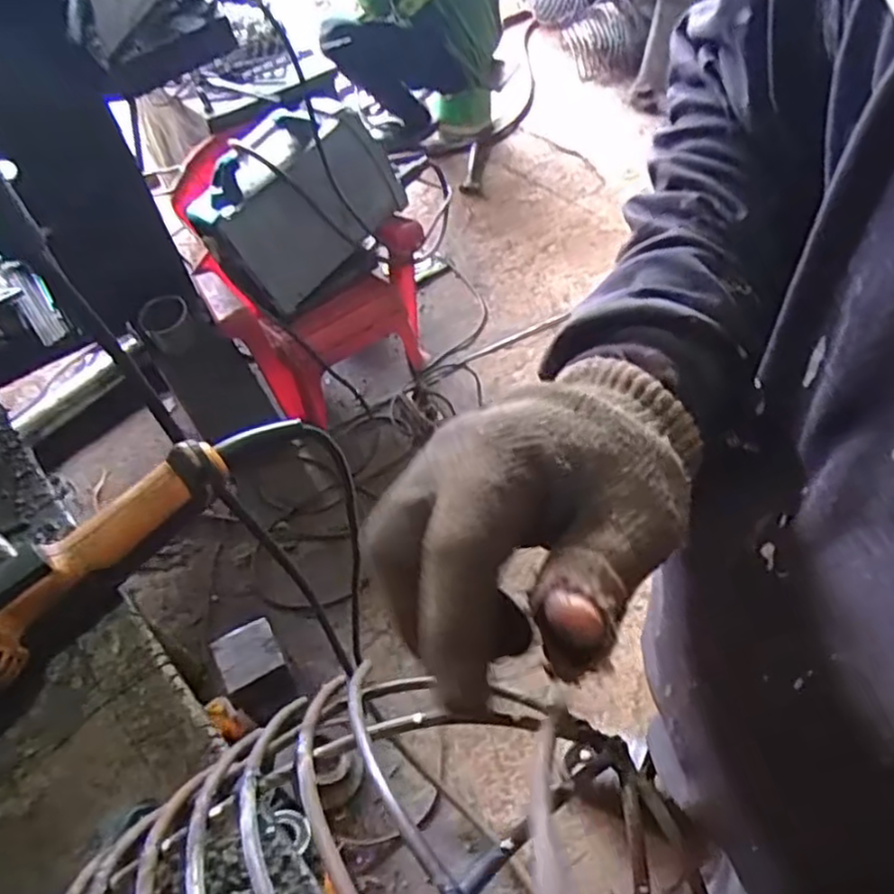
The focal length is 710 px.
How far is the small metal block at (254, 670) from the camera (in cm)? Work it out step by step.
Edge pixels: (230, 631), (271, 718)
Actual size ≈ 16.4 cm
Apparent size = √((271 - 230)² + (718 - 631)²) = 96 px
Distance from the camera = focal length · actual size / apparent size = 710 · 16.4 / 96 = 121.3 cm
